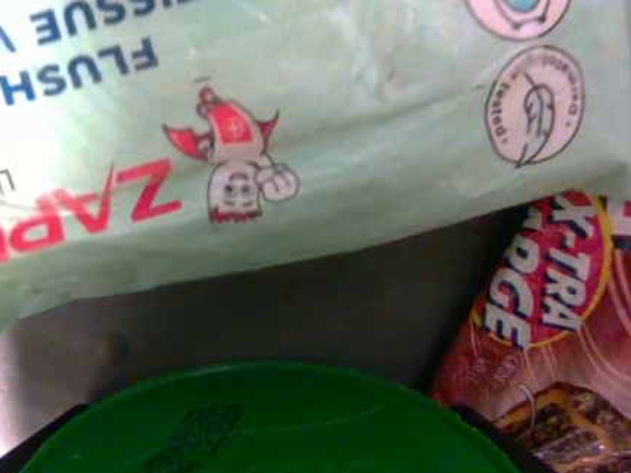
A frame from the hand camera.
Q: Would you need to slide right to line up with the red snack packet at (616, 339)?
A: yes
Q: How far up or down in the gripper frame must the TCP shift to be aligned with the red snack packet at (616, 339) (inches)? No need to be exact. Positive means up.
A: 1
